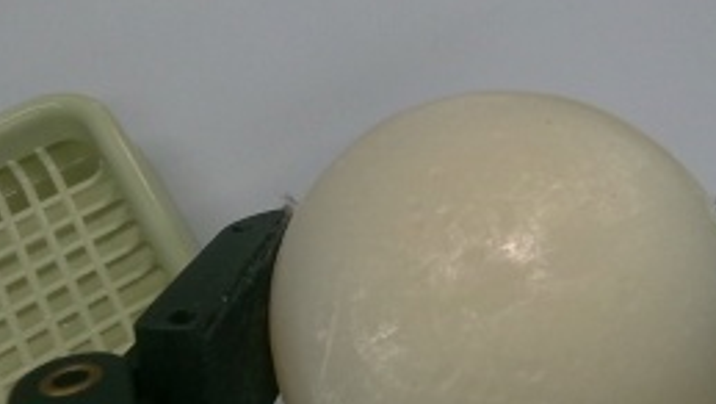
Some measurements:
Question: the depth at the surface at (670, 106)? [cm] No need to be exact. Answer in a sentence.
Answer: The distance between the lens and the surface at (670, 106) is 22 cm.

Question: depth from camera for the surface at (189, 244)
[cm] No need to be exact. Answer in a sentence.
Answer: The surface at (189, 244) appears at a camera distance of 17 cm.

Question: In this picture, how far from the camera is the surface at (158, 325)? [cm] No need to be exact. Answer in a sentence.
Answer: The distance between the lens and the surface at (158, 325) is 7 cm.

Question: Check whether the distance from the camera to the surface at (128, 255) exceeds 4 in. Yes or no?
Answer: Yes

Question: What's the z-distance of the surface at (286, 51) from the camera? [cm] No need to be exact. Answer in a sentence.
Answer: The distance from the camera to the surface at (286, 51) is 25 cm.

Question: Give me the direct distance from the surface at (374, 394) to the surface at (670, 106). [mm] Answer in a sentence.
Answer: From the surface at (374, 394) to the surface at (670, 106) it is 201 mm.

